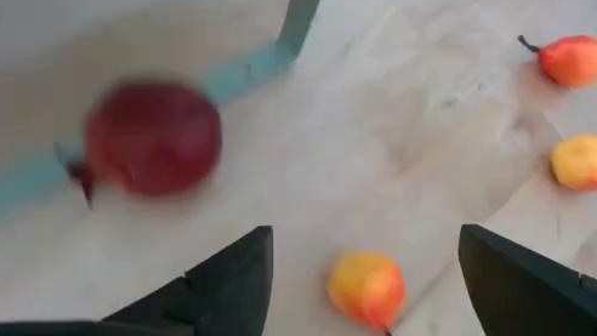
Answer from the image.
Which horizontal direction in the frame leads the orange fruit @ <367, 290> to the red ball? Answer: Left.
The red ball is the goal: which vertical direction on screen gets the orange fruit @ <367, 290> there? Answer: Up.
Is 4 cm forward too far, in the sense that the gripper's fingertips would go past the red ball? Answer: Yes.
